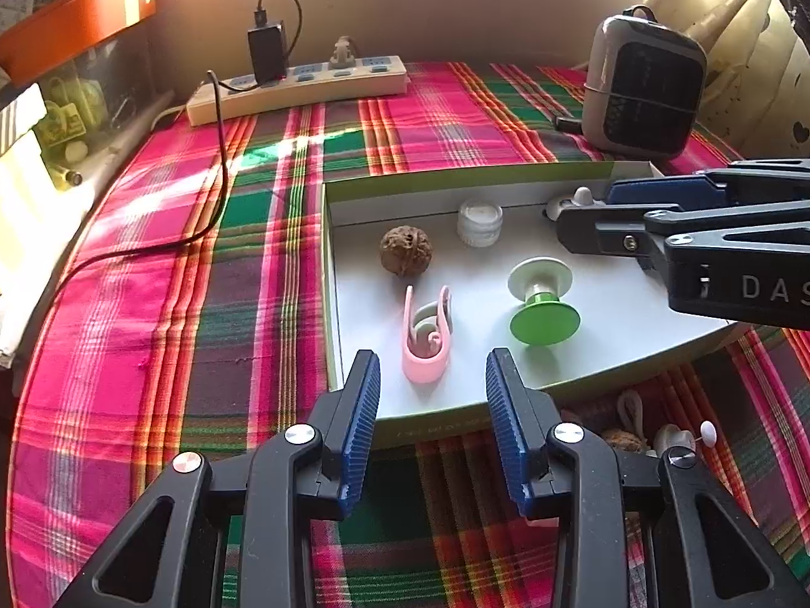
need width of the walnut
I'd put it at 1.1 inches.
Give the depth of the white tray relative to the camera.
Its depth is about 7.4 inches.
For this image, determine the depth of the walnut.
Maybe 7.7 inches.
